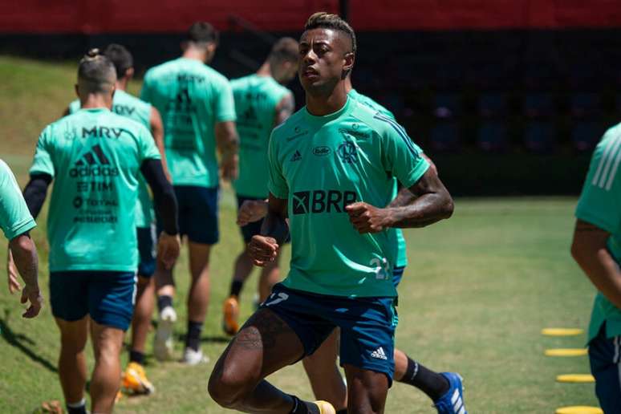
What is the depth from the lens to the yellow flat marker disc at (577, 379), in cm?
1618.7
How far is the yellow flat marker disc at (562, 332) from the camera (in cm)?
1956.2
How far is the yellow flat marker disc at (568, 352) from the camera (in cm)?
1814.1
